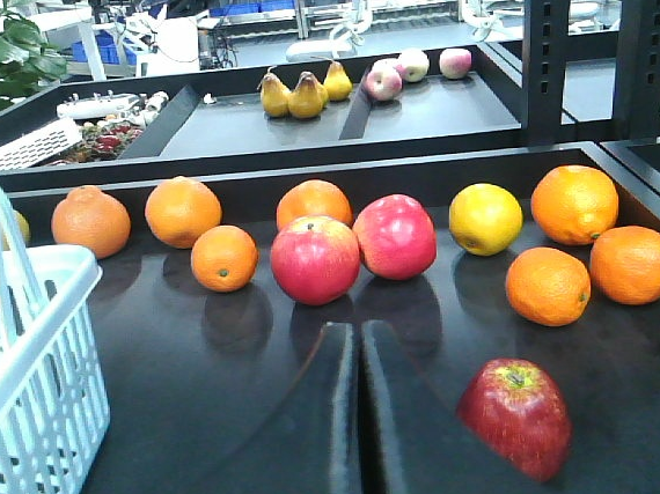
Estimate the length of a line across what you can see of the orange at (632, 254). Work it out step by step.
Real size ≈ 7.4 cm
Edge pixels: (632, 226), (632, 304)
Size in pixels = 304 - 226 = 78 px
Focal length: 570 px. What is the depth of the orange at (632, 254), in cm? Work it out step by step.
Depth = focal length · real size / size in pixels = 570 · 7.4 / 78 = 54.1 cm
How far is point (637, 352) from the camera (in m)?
0.498
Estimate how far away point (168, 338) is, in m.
0.587
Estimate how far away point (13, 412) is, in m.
0.319
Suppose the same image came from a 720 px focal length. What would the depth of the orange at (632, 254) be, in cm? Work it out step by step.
Depth = focal length · real size / size in pixels = 720 · 7.4 / 78 = 68.3 cm
